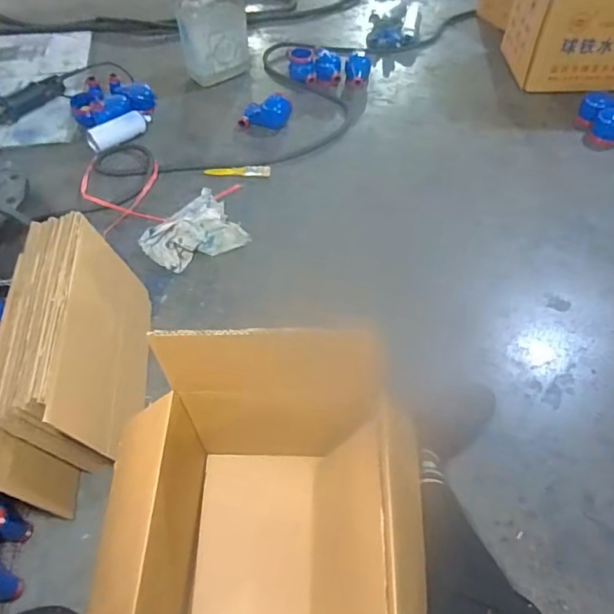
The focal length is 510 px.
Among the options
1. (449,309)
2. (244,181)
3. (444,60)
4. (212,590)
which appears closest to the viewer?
(212,590)

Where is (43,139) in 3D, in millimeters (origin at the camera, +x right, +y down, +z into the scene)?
(-714, -458, 1378)

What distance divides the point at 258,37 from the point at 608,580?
5.799 feet

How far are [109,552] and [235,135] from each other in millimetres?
1097

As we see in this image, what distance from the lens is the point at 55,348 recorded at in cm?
75.0

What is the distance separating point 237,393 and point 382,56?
1279 mm

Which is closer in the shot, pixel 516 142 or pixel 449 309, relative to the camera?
pixel 449 309

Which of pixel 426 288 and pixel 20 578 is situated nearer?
pixel 20 578

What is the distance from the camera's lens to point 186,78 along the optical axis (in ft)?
4.973

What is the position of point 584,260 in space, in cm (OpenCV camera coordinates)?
(65.0, -11.0, 116.8)

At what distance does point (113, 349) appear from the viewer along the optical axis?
89.6 cm

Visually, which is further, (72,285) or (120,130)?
(120,130)

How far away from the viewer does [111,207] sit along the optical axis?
1231 millimetres

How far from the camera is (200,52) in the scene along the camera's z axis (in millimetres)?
1432

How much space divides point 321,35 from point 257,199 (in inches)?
32.43

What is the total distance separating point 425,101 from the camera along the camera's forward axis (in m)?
1.530

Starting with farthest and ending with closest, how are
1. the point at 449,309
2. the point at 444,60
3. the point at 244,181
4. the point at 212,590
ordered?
the point at 444,60, the point at 244,181, the point at 449,309, the point at 212,590

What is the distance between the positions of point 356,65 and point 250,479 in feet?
4.148

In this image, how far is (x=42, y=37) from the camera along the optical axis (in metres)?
1.615

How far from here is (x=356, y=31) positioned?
5.665 feet

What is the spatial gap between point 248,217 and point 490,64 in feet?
3.320

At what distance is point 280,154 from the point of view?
1.379 m

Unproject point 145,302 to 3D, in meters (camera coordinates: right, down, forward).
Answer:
(-0.333, -0.012, 1.050)
